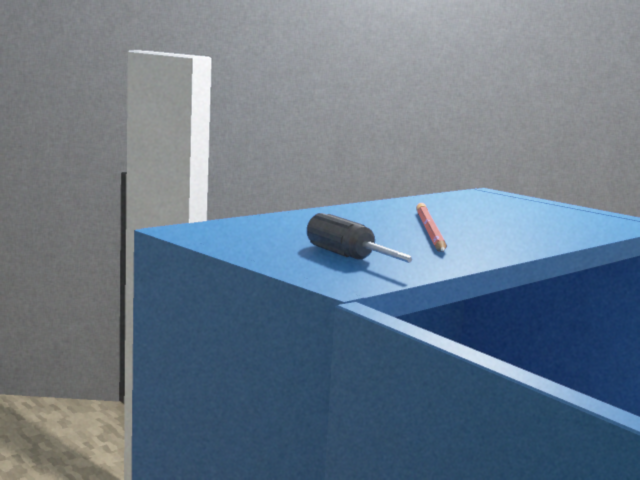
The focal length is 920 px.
Relative to the camera, the point at (64,155) sits at a depth of 3.406 metres.
The distance from the camera to the point at (557,468) comes out to 0.366 metres.
The picture puts the screwdriver near (346,238) at a depth of 0.563 metres.
The depth of the pencil near (431,227) is 0.643 metres.
In camera coordinates, the point at (199,364) has a depth of 0.579 metres.
Measured from the camera, the point at (487,460) is 0.397 metres away.
The distance from the camera to the point at (425,218) is 0.679 metres.
The point at (279,308) has a depth from the camera of 0.516 metres.
